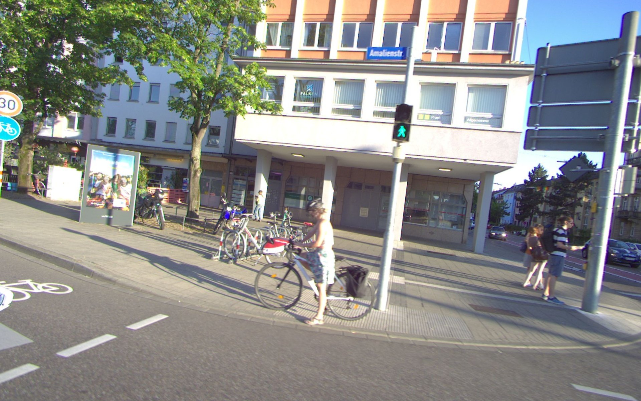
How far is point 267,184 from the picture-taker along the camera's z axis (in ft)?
66.7

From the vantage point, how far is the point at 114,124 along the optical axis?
29.6m

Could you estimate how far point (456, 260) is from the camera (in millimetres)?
13357

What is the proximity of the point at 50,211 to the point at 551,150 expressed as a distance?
15.9 m

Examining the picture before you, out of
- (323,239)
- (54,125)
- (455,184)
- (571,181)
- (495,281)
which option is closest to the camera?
(323,239)

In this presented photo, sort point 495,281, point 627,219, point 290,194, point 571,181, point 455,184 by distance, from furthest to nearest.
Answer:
point 627,219, point 290,194, point 455,184, point 495,281, point 571,181

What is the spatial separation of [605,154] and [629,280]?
11.6 meters

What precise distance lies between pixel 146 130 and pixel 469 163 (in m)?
24.8

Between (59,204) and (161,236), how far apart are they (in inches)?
332

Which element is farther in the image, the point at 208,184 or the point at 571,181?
the point at 208,184

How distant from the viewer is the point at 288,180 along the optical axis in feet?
78.5

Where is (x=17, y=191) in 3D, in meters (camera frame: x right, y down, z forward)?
(-15.36, -0.89, 16.62)

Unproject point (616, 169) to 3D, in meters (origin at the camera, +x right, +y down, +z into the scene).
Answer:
(6.25, -0.81, 6.98)

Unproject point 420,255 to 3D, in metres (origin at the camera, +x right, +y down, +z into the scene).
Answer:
(3.99, 1.81, 13.36)

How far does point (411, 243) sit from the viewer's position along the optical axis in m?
17.3

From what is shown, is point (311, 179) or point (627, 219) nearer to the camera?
point (311, 179)

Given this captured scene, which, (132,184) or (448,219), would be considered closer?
(132,184)

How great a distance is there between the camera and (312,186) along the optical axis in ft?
79.7

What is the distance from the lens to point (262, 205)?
18.4 m

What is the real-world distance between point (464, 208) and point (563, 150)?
610 inches

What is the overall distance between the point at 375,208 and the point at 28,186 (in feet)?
62.3

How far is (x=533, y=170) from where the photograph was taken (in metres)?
78.8

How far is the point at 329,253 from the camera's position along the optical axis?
14.0ft
